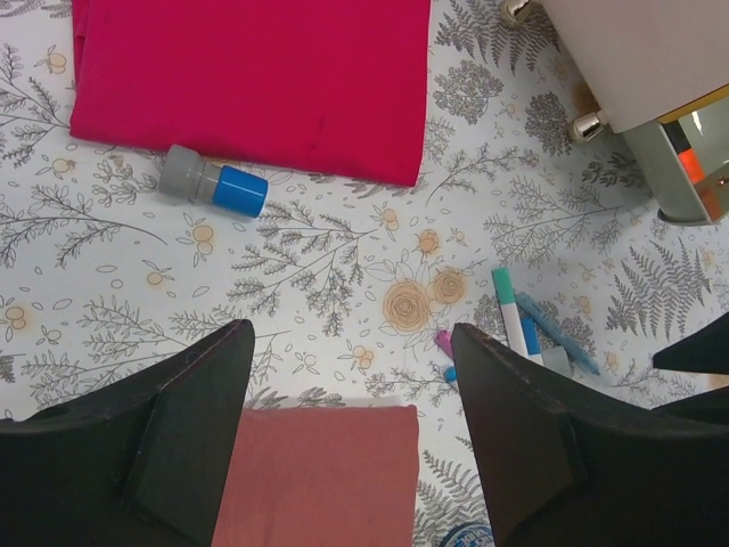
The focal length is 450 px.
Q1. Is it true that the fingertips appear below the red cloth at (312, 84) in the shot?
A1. Yes.

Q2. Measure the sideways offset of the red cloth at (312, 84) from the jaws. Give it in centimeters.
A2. Left: 3.1 cm.

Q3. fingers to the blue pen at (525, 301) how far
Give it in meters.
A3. 0.271 m.

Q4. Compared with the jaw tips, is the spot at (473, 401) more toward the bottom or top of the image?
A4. Bottom.

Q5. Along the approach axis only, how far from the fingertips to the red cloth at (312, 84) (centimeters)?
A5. 23.0 cm.

